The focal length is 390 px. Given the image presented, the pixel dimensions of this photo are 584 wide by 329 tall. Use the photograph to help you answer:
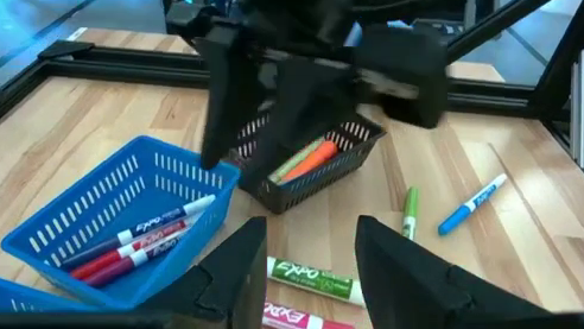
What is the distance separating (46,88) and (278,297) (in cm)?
45.1

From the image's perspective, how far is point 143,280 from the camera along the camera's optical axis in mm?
306

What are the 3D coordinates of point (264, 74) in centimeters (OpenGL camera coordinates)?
(-1.9, 6.1, -25.9)

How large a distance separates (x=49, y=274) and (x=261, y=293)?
222mm

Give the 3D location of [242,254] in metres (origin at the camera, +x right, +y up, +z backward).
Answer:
(-0.010, -0.019, -0.079)

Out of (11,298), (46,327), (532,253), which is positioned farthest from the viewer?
(532,253)

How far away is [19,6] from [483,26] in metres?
3.771

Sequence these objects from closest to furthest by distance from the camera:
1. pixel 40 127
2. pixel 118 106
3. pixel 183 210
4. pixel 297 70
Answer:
pixel 297 70 < pixel 183 210 < pixel 40 127 < pixel 118 106

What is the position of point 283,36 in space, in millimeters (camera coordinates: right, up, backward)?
(-5, 74, -222)

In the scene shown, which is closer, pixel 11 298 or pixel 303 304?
pixel 11 298

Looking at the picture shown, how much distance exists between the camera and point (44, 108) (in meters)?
0.485

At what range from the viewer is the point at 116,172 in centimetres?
34.2

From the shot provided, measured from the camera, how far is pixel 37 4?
10.387 feet

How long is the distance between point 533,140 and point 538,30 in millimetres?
3553

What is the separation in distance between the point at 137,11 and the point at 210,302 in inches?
143.80

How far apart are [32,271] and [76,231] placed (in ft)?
0.154

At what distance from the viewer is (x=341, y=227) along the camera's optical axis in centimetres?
37.2

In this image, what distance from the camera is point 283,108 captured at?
8.41 inches

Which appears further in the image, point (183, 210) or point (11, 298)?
point (183, 210)

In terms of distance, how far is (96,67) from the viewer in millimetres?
550

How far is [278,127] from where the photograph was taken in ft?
0.709

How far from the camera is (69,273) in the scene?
29.2 centimetres

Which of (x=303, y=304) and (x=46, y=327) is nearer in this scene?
(x=46, y=327)
